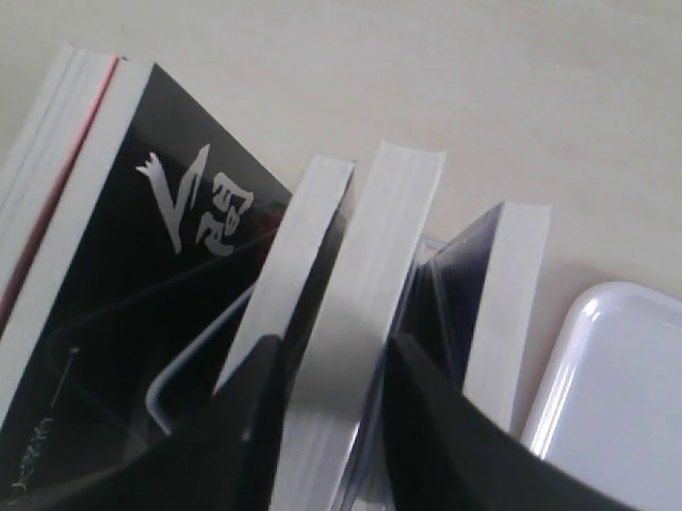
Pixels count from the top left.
The blue book at (509,286) is located 46 millimeters from the end effector's fingertips.
The planar move that aligns the end effector with the tray at (618,394) is 161 millimeters to the right and 119 millimeters down.
The forward offset of the tray at (618,394) from the gripper's fingertips along the approach axis is 147 millimeters.
